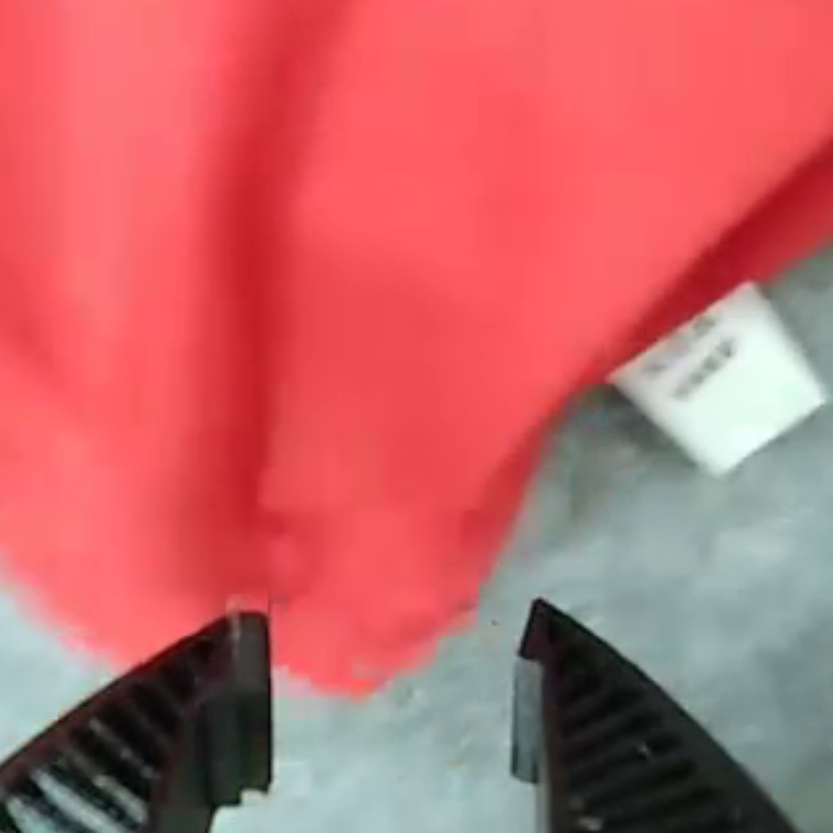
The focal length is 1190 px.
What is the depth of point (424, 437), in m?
0.123
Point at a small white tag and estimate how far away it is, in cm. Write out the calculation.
Pixel: (716, 379)
Endpoints: (660, 429), (792, 339)
Size in the image = √((792 - 660)² + (429 - 339)²) = 160 px
Physical size ≈ 1.7 cm
Distance from the camera = focal length × physical size / size in the image = 1190 × 1.7 / 160 = 12.6 cm
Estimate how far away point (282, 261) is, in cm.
11.9
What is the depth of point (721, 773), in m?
0.098
